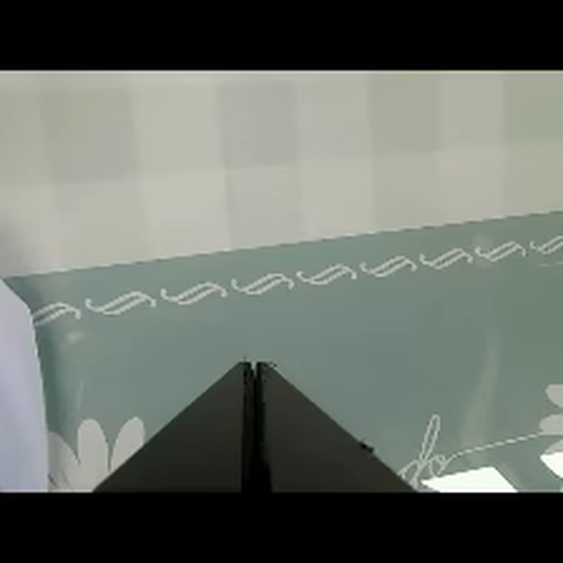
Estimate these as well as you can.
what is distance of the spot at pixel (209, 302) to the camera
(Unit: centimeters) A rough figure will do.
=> 30 cm.
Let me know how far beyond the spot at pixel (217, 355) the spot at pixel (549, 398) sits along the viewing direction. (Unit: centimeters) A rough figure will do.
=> 6 cm.
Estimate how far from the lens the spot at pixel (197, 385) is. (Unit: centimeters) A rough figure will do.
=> 30 cm.
